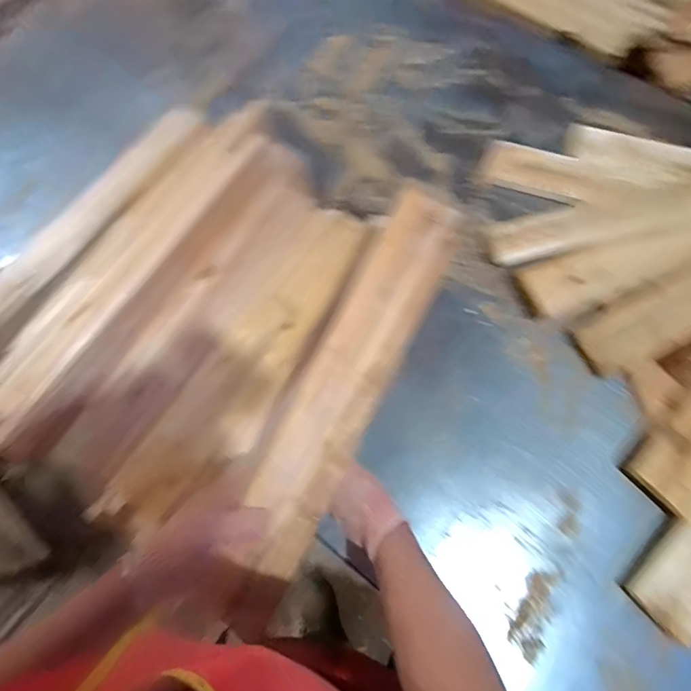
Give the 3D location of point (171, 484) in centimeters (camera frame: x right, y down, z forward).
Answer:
(-22.0, 17.6, 56.8)

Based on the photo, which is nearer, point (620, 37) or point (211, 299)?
point (211, 299)

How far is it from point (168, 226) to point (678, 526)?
78.3cm

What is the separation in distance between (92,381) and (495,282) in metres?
0.600

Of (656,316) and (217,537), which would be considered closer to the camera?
(217,537)

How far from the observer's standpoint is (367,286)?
48.9 centimetres

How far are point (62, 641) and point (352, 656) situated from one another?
0.499 m

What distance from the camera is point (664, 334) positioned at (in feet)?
2.176

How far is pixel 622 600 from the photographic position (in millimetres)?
579

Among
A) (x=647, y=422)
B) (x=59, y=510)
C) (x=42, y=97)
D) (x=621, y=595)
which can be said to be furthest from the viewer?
(x=59, y=510)

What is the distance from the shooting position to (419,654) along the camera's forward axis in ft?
1.314

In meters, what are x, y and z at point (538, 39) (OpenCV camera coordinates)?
(0.431, -0.682, 1.003)

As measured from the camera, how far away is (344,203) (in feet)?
2.605

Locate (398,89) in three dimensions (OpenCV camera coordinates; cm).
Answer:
(10.4, -50.1, 88.1)

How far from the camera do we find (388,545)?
0.465m

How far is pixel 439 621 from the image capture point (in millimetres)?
413

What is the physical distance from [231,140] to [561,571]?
753 mm

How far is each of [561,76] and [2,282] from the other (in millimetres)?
1136

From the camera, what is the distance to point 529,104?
84.5 cm

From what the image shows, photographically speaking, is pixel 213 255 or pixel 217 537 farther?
pixel 213 255

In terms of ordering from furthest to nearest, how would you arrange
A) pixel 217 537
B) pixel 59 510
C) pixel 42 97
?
pixel 59 510, pixel 42 97, pixel 217 537

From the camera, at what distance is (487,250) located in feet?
2.352

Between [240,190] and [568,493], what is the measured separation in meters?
0.630
